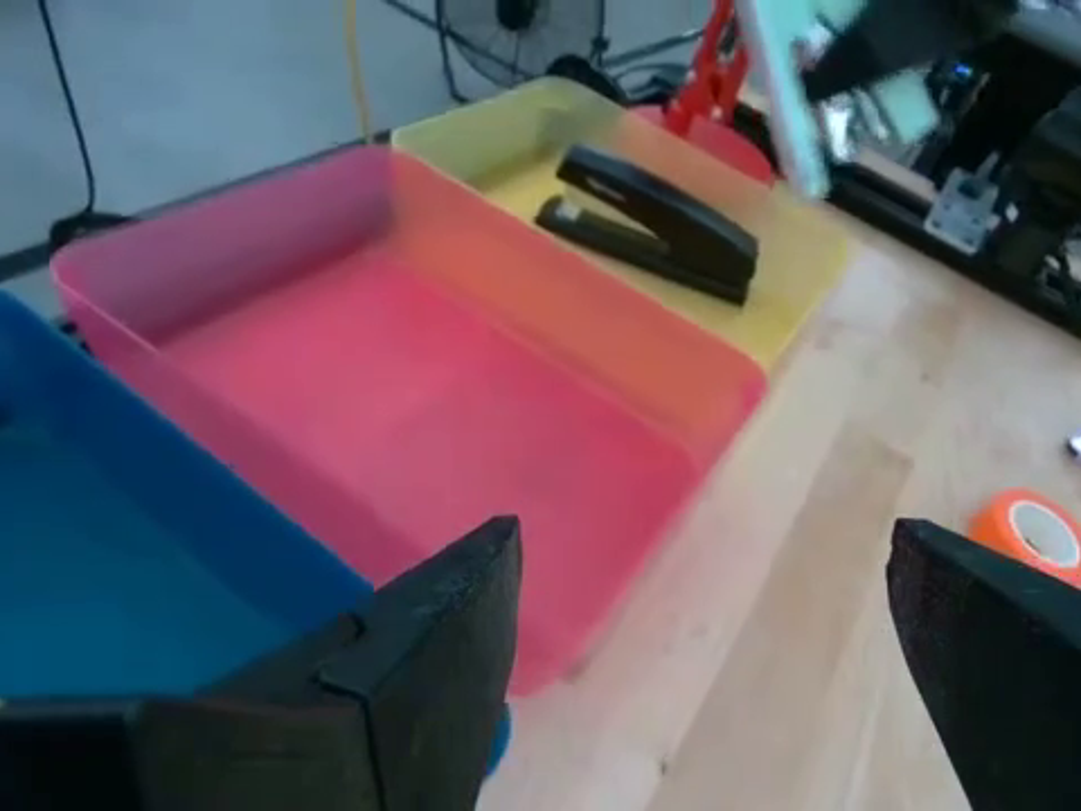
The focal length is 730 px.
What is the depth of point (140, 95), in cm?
208.3
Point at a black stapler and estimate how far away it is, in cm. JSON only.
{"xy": [654, 219], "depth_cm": 48.6}
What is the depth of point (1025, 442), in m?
0.499
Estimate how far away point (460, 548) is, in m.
0.094
